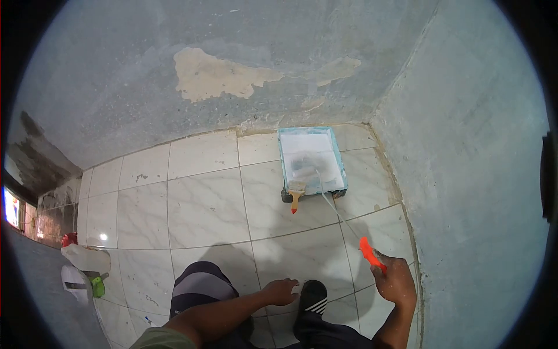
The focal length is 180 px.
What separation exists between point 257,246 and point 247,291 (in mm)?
210

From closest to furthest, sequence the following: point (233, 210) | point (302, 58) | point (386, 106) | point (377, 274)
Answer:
point (377, 274) < point (302, 58) < point (233, 210) < point (386, 106)

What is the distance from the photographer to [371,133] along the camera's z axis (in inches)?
37.90

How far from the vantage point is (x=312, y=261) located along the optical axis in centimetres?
70.1

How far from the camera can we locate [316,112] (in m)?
0.92

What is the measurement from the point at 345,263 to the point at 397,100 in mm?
873

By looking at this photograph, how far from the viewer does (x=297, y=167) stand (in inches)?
32.16

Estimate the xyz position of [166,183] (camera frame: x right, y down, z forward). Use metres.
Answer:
(-0.590, 0.039, 0.795)

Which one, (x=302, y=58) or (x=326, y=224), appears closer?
(x=302, y=58)

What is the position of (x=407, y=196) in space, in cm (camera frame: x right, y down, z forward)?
(69.2, 11.3, 79.2)

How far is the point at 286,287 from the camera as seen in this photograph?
1.521ft

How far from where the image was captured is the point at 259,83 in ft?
2.28

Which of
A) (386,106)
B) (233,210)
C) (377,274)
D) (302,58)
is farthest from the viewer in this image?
(386,106)

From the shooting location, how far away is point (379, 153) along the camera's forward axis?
0.92m

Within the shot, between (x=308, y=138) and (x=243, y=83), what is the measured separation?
409 mm

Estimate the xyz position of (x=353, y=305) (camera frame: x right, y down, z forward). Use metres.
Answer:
(0.338, 0.594, 0.615)

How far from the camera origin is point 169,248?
0.68 meters

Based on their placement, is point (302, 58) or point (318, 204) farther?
point (318, 204)

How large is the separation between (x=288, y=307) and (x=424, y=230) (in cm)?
76.5

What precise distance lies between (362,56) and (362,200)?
2.215 feet

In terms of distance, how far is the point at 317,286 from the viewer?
641 mm

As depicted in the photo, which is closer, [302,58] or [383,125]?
[302,58]

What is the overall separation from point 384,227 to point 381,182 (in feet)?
0.80
